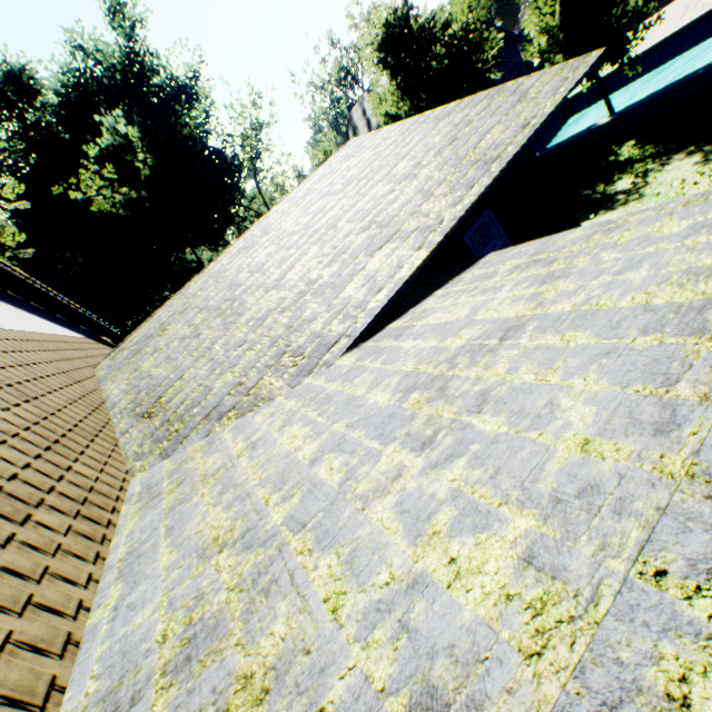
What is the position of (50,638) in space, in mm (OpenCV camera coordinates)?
(-1717, 1586, 2002)

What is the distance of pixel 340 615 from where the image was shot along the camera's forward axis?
1353 mm

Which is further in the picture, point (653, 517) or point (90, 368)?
point (90, 368)

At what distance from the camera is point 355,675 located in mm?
1142

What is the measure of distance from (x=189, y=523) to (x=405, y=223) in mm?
5088

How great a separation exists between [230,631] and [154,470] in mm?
3562

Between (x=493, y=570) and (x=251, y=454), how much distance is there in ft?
8.07

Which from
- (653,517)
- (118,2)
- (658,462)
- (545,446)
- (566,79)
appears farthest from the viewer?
(118,2)

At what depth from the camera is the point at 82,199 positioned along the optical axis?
1380 inches

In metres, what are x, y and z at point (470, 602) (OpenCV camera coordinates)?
(0.37, 0.79, 1.15)

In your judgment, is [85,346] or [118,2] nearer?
[85,346]

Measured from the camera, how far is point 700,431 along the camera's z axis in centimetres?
122

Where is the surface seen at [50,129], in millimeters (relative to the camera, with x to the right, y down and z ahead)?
(-31819, -23589, 37094)

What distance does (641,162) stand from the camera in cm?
982

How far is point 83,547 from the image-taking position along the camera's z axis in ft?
9.39

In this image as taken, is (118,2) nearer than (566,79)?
No

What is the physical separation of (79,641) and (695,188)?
1170 centimetres

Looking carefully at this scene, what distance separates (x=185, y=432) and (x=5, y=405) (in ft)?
6.14

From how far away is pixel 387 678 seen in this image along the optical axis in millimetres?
1087

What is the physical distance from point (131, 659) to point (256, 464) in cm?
138

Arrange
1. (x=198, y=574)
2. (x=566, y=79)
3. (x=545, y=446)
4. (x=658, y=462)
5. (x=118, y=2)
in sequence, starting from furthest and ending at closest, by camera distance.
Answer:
(x=118, y=2), (x=566, y=79), (x=198, y=574), (x=545, y=446), (x=658, y=462)

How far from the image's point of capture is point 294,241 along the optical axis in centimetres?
796

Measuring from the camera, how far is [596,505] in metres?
1.19
